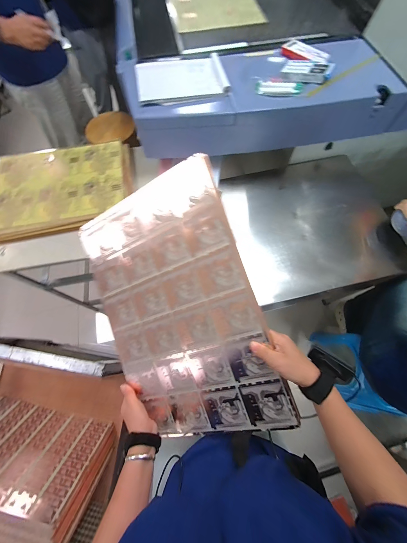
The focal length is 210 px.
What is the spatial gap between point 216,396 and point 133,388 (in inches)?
7.72

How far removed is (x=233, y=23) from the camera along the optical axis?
88.5 cm

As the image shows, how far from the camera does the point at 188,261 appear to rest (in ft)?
1.351

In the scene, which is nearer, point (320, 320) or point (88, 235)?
point (88, 235)

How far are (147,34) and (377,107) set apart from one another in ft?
3.076

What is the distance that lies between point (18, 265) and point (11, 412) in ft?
1.970

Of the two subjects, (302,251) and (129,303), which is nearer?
(129,303)

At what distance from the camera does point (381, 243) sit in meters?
0.834

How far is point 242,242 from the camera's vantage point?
83.6cm

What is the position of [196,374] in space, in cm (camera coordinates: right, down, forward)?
(-1.3, 20.8, 41.8)

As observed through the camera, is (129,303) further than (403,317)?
No

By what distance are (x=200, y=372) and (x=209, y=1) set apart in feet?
4.949

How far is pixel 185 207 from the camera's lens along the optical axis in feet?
1.372

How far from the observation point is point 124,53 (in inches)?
33.35

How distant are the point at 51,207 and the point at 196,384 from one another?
796 mm

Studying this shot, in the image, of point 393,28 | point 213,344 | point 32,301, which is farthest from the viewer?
point 32,301

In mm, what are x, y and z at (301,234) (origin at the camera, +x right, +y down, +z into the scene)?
(388, -146, 822)

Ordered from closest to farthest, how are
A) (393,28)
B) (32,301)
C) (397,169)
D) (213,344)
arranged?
(213,344), (393,28), (397,169), (32,301)

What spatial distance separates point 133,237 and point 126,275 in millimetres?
89

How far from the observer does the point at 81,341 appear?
131.2cm

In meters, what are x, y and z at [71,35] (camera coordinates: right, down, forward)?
(-0.715, -1.272, 1.117)

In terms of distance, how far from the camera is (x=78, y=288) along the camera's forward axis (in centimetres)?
117.2

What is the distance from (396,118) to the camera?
0.768 metres
